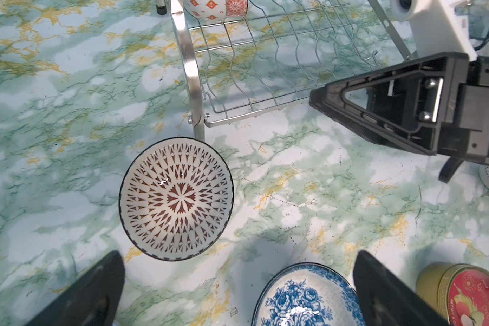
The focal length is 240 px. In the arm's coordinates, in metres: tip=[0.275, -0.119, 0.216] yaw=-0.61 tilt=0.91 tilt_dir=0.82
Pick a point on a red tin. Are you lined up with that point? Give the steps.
Red tin: pixel (484, 311)
Going straight down, the gripper lands at: (208, 252)
Offset right in the image ≈ 0.311 m
Offset up in the image ≈ -0.062 m
Image right, in the arm's axes = (cos(yaw), sin(yaw)) = (cos(-0.61), sin(-0.61)) = (0.820, -0.573)
Image up, in the arm's axes = (-sin(yaw), cos(yaw)) = (0.573, 0.820)
Move = offset right × image right + offset up × image up = 0.311 × (0.820, -0.573) + (-0.062) × (0.573, 0.820) = (0.219, -0.229) m
Target = tip + move = (0.275, -0.119) + (0.219, -0.229) = (0.494, -0.348) m
Distance to move = √(0.219² + (-0.229)²) = 0.317 m
Lined up (within 0.02 m)? 0.317 ≥ 0.02, so no
